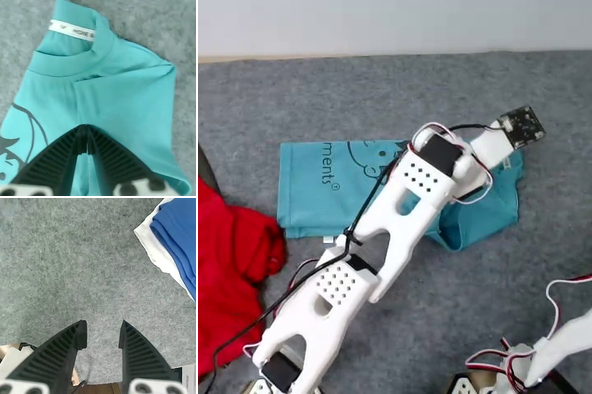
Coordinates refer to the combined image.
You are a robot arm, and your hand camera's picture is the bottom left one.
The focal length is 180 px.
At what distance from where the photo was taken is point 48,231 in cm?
21.6

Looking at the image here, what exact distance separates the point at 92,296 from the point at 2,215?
0.458 feet

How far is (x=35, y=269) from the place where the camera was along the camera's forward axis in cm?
22.7

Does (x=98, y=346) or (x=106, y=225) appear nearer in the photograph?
(x=106, y=225)

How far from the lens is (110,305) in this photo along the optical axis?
252 mm

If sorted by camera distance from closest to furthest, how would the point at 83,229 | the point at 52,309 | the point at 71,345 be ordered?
the point at 71,345 < the point at 83,229 < the point at 52,309

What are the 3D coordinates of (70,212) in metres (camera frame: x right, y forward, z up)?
(-0.032, 0.212, 0.096)

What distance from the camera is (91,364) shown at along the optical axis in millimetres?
275

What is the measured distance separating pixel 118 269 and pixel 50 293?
93 mm

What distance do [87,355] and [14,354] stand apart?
98 millimetres

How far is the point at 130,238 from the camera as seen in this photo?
22.8cm

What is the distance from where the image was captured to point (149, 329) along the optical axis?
270mm

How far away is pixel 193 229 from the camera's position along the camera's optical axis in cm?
19.4

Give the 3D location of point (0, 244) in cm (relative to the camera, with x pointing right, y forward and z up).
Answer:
(-11.3, 21.5, 6.0)

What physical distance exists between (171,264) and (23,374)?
0.20m

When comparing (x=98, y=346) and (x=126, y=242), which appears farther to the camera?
(x=98, y=346)

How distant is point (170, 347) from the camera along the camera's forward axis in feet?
0.93
